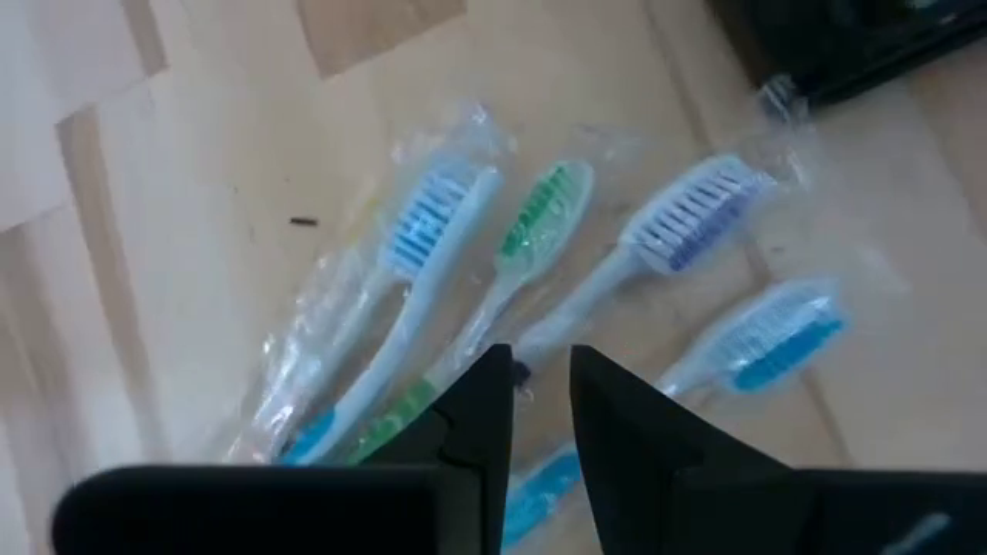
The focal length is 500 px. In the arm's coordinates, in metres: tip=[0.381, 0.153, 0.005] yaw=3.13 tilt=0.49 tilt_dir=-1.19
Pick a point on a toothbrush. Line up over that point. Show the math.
Toothbrush: at (557, 202)
Where the gripper would land: (547, 359)
Gap right in the image ≈ 0.004 m
Gap up in the image ≈ 0.039 m
Image right, in the arm's axes = (cos(yaw), sin(yaw)) = (cos(3.13), sin(3.13)) = (-1.000, 0.012)
Image up, in the arm's axes = (-sin(yaw), cos(yaw)) = (-0.012, -1.000)
Move = gap right · image right + gap up · image up = 0.004 · (-1.000, 0.012) + 0.039 · (-0.012, -1.000) = (-0.004, -0.039) m
Goal = tip + move = (0.381, 0.153) + (-0.004, -0.039) = (0.377, 0.114) m
Distance to move = √((-0.004)² + (-0.039)²) = 0.039 m
Already lined up (within 0.02 m)? 0.039 ≥ 0.02, so no
